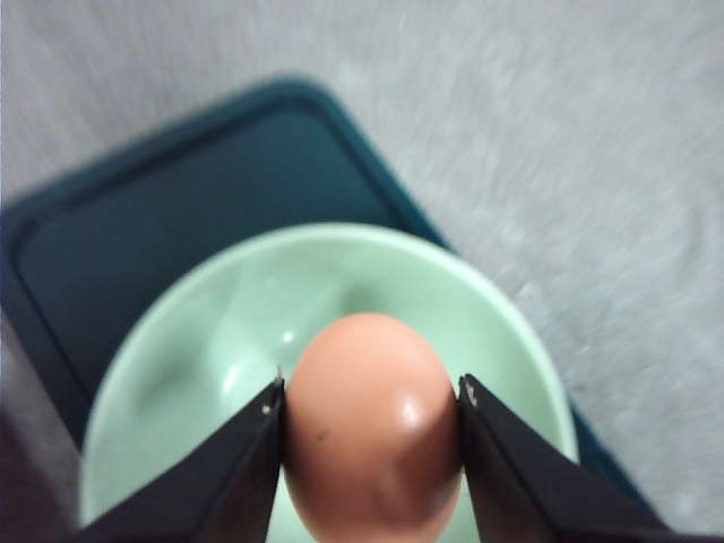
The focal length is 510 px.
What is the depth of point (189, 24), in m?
0.26
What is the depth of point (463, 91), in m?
0.27
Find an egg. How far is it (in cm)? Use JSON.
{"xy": [373, 468], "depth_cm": 9.6}
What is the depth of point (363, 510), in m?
0.10
